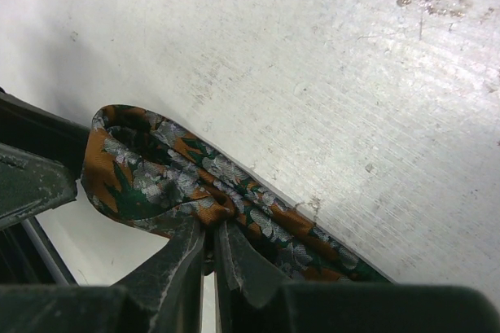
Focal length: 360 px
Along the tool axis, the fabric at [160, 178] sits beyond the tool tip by 1.5 cm.
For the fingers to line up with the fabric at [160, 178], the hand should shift 2.1 cm left.
